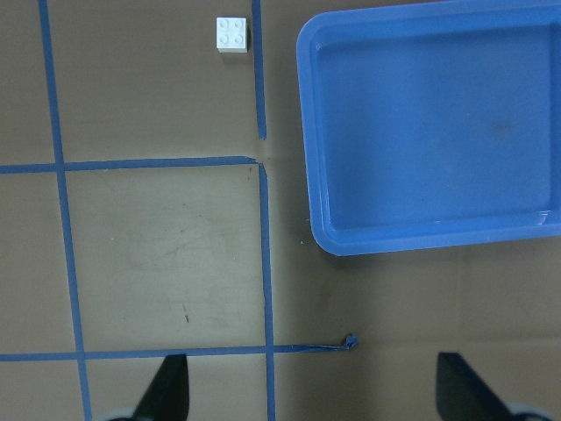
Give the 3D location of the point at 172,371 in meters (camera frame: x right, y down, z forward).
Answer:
(-0.035, 0.051, 0.130)

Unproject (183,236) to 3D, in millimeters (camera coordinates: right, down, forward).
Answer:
(-121, 29, 495)

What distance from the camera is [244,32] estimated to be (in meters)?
0.444

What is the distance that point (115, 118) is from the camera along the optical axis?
47.6 cm

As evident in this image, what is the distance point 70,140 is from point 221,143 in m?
0.178

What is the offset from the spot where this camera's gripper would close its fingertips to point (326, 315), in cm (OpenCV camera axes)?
(4.2, 7.2, 35.0)

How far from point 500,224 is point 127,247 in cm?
44.9

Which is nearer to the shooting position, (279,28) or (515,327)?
(279,28)

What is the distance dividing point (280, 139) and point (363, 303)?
0.226 m

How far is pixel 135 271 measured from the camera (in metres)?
0.501

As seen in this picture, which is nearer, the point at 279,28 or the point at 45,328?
the point at 279,28

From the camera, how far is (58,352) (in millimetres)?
515

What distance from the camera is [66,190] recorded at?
1.597 ft

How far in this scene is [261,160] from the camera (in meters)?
0.483

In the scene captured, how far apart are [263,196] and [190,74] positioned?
0.538ft

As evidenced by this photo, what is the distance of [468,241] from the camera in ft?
1.530

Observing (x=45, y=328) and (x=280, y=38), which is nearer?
(x=280, y=38)

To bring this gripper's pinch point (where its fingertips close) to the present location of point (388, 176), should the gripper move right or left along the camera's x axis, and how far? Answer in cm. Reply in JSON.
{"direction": "right", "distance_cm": 11.4}

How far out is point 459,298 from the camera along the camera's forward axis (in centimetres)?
50.8

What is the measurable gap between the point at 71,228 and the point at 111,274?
0.240 feet

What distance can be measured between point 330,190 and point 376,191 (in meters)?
0.055

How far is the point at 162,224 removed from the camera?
0.493 m

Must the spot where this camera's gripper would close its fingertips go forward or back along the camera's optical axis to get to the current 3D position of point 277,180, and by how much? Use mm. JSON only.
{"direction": "forward", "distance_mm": 326}

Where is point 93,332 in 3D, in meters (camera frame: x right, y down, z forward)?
(-0.239, 0.152, 0.512)

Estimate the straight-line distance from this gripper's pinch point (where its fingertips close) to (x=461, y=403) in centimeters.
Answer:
5.6
